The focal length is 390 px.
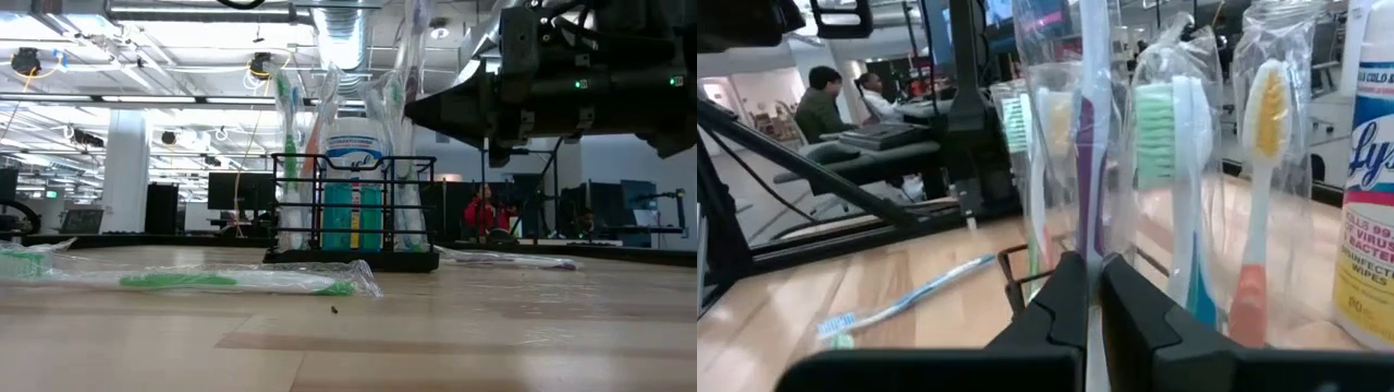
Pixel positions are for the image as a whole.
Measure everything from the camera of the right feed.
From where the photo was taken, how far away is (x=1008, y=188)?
584mm

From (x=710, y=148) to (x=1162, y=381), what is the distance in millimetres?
597

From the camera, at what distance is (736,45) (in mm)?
200

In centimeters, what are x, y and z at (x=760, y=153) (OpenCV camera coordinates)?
(-34.6, -5.2, 47.5)

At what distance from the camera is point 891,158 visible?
900 mm

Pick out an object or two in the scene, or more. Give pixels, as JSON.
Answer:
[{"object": "clear-wrapped purple brush", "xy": [1089, 129]}]

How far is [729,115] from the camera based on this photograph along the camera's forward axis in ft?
1.512

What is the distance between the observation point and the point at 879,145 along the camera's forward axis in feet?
3.100

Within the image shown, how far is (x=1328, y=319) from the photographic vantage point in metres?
0.278

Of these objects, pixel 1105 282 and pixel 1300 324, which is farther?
pixel 1300 324

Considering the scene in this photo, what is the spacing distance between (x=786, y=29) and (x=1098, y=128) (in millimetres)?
217

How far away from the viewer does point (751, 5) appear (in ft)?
0.667

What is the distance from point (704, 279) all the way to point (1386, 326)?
0.672 m

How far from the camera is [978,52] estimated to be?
1.758 ft

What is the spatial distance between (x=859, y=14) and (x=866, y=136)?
2.922 feet

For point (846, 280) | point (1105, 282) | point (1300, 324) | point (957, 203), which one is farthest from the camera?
point (957, 203)

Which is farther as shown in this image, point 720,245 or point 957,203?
point 957,203

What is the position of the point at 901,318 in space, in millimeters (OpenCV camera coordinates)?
(-136, 115, 366)
